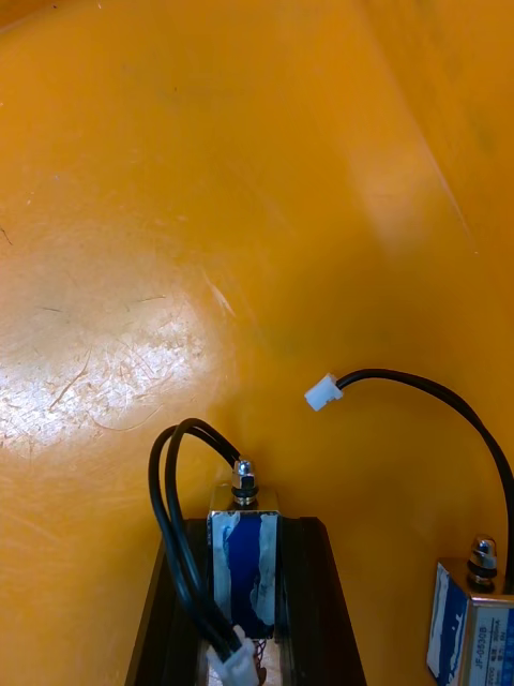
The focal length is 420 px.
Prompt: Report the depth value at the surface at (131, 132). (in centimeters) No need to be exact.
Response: approximately 10 cm

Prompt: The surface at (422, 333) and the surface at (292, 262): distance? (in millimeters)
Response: approximately 37 mm

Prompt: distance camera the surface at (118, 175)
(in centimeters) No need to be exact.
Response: approximately 10 cm

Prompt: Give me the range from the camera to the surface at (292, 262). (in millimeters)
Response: approximately 105 mm

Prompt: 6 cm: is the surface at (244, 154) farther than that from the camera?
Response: yes

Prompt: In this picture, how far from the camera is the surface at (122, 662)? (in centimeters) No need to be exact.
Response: approximately 11 cm

